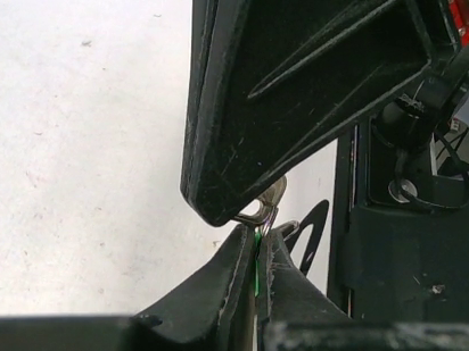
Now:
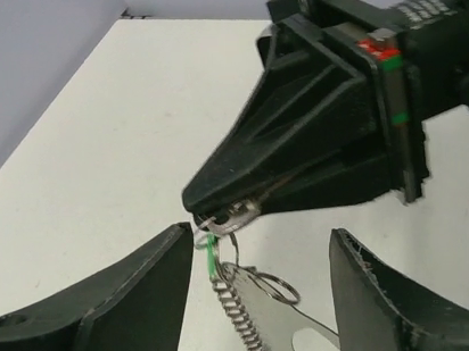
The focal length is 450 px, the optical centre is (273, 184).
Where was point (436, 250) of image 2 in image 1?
[291, 218]
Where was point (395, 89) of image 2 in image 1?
moved
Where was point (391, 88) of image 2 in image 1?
moved
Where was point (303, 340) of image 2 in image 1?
hidden
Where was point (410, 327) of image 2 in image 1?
on the gripper
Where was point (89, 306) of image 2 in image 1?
on the gripper
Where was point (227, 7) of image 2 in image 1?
out of view
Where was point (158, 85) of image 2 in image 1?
out of view
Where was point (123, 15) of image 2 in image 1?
out of view
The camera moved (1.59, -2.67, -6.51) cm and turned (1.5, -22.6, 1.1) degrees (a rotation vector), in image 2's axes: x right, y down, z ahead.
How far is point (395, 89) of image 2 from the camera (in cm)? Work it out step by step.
Same point in image 1: it moved, so can't triangulate
Estimated depth ~ 16.4 cm
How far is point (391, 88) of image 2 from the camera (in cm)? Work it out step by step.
Same point in image 1: it moved, so can't triangulate
Estimated depth ~ 16.2 cm
